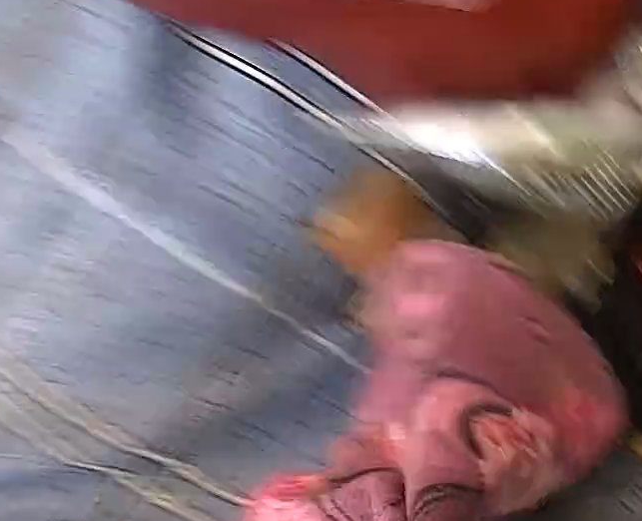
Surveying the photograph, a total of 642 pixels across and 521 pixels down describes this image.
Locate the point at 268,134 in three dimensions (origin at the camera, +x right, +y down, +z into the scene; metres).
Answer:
(-0.018, -0.042, 0.201)

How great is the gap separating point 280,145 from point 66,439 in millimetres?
119

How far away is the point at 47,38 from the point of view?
0.206 metres

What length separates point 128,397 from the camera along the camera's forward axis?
190 mm

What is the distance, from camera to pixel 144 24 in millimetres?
210

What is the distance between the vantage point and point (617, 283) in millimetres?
116

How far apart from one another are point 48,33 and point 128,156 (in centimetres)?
6.8

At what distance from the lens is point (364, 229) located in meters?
0.149

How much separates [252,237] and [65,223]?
6.3 centimetres

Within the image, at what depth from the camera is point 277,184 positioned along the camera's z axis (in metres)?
0.198

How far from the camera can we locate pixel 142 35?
208 mm

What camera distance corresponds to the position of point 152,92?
0.200 meters

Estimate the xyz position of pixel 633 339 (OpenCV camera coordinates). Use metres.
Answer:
(0.063, 0.014, 0.111)

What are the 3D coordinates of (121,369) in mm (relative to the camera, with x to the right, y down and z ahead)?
(-66, 33, 190)

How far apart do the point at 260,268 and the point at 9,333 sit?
0.088 meters

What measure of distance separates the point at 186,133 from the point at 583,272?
0.444 feet

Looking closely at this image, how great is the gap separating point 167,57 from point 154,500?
15.1cm

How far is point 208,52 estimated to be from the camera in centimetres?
20.7
